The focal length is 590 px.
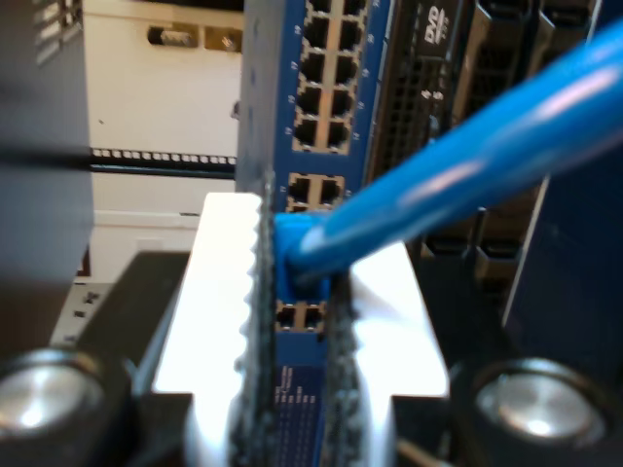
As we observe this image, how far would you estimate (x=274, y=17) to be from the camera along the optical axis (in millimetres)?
273

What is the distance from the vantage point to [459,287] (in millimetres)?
88

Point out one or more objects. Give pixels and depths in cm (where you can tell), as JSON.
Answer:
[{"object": "blue network switch", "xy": [331, 106], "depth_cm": 25.7}, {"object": "bright blue cable", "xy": [468, 146]}]

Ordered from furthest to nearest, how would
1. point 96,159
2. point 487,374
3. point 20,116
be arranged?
point 96,159
point 20,116
point 487,374

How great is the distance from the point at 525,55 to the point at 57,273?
1.450 feet

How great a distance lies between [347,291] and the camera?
0.276 ft

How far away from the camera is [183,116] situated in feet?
9.85

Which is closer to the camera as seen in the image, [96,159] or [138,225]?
[96,159]

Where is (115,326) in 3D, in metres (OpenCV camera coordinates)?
(-0.026, 0.012, 0.076)

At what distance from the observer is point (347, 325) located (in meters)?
0.08

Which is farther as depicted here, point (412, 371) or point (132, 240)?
point (132, 240)

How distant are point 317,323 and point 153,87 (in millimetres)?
2866

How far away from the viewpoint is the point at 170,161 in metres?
0.97

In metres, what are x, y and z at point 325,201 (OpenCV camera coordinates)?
(0.003, -0.014, 0.276)

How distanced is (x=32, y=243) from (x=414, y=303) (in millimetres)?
436

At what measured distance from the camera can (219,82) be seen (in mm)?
2997

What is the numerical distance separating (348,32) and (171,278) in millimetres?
184

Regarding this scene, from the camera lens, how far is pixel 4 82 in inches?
14.69
